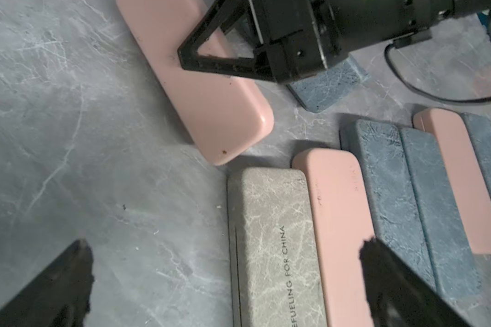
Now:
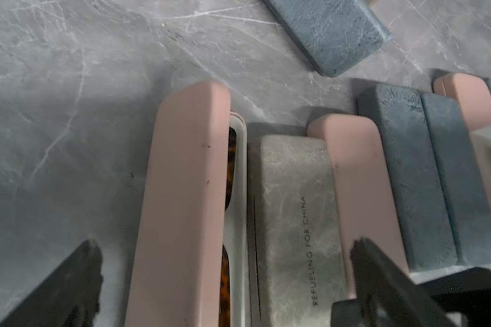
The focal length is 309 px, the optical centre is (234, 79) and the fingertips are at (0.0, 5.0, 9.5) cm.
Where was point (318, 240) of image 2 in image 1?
[297, 268]
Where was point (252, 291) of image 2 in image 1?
[235, 323]
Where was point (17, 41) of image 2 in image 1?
[21, 79]
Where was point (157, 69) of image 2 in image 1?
[151, 104]
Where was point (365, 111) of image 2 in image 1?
[348, 145]
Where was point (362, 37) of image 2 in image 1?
[341, 77]
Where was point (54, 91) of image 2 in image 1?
[54, 125]
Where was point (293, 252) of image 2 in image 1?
[273, 282]
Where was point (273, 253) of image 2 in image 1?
[254, 284]
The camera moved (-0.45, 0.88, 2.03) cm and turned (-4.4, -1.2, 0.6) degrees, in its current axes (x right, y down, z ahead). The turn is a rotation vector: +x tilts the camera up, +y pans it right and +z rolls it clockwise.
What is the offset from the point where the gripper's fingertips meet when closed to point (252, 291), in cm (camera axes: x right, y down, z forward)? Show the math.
Match in image 1: (235, 323)
Lens distortion: small
Without the rotation = (235, 323) rotated by (4.4, 1.2, -0.6) degrees = (244, 287)
Parallax in x = 244 - 252 = -8 px, too small to triangulate
Depth by eye: about 21.9 cm
Right of the camera: about 1.4 cm
Down from the camera: about 14.1 cm
From the fingertips = (right, down, depth) - fingertips = (1.4, 14.1, 21.9) - (0.0, 5.0, 9.5) = (1.4, 9.1, 12.4) cm
Would closing now pinch that exact spot? no
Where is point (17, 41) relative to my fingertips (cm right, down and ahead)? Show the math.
Match in image 1: (21, 79)
Lens distortion: small, but non-square pixels can throw off triangulation
Depth by eye: about 22.3 cm
Right of the camera: about -15.6 cm
Down from the camera: about -2.6 cm
From the fingertips = (right, down, depth) - fingertips = (-15.6, -2.6, 22.3) - (0.0, 5.0, 9.5) = (-15.6, -7.6, 12.8) cm
Would closing now pinch that exact spot? no
